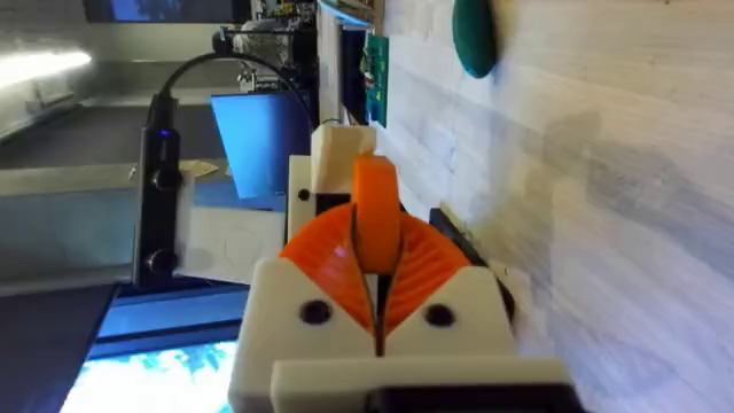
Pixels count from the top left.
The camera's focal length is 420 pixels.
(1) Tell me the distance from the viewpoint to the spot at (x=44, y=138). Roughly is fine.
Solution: 551 cm
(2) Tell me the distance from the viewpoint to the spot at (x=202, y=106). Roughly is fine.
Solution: 650 cm
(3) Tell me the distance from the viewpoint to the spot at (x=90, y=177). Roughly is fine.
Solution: 331 cm
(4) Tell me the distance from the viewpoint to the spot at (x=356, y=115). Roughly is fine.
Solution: 170 cm
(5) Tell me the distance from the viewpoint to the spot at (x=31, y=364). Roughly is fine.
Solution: 276 cm
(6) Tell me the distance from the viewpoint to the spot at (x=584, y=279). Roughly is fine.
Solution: 28 cm
